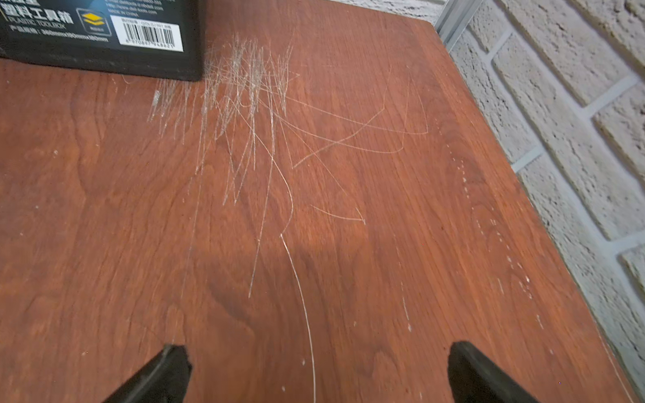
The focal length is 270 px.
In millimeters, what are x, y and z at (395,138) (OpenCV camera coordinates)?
(76, -61, 286)

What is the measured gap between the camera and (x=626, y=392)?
22.8 centimetres

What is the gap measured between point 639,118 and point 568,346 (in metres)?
0.209

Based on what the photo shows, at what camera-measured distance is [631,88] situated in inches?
10.27

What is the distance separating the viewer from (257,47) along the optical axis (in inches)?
11.57

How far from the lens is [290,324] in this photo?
0.172m

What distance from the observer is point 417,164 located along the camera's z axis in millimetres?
277

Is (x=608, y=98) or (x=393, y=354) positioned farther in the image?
(x=608, y=98)

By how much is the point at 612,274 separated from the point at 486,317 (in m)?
0.176

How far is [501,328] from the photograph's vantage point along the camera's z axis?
0.217 meters

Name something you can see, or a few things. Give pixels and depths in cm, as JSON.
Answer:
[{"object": "yellow-and-black toolbox", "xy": [67, 14], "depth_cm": 18.5}]

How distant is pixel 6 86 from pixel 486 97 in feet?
1.746

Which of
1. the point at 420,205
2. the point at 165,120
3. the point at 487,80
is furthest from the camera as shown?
the point at 487,80

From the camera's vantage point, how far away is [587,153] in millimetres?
294

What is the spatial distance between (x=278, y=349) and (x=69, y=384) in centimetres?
10.2

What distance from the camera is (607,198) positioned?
0.279 meters

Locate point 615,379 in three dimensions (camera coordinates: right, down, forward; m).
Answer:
(0.247, 0.140, 0.228)

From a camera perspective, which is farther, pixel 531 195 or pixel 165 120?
pixel 531 195
